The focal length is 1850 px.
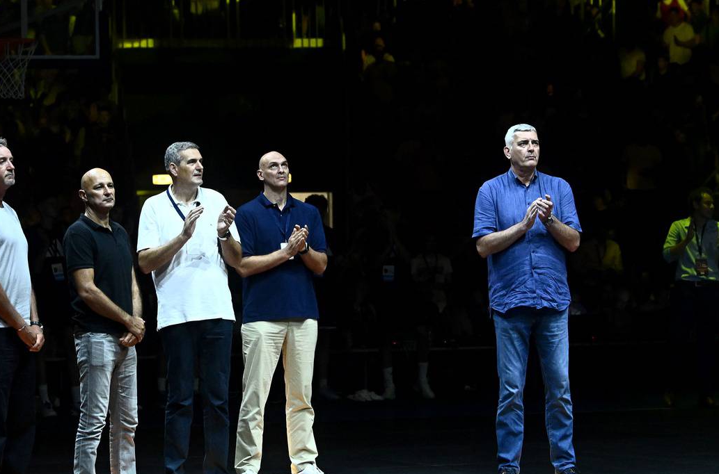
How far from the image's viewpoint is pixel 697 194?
62.3 feet

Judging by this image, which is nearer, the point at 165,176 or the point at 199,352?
the point at 199,352

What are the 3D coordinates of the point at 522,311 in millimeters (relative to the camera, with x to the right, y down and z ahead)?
(1057, 486, 12126)

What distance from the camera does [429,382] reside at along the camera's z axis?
20.6 metres

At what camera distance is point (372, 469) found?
13539 millimetres

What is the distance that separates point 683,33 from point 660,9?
457 mm

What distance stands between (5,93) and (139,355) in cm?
381

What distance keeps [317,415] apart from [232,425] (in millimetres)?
959

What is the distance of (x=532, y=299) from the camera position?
12.0 m

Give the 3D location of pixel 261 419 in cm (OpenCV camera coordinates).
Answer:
(-66, 123, 1243)

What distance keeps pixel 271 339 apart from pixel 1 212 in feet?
11.2

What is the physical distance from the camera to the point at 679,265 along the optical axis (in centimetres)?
1920

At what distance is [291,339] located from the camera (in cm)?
1250

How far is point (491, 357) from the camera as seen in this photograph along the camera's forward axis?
20.6m

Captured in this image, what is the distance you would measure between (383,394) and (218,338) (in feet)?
27.5

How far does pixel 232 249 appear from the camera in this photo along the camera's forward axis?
12.1m

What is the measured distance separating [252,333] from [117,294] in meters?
2.10

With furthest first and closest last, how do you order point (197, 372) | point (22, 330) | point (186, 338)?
point (197, 372) > point (186, 338) > point (22, 330)

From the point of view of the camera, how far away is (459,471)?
13.3 meters

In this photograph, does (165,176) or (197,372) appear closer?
(197,372)

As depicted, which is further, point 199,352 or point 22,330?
point 199,352

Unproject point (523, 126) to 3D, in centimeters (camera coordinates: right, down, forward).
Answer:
(107, -73, 1225)

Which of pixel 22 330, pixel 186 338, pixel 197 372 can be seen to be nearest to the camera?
pixel 22 330
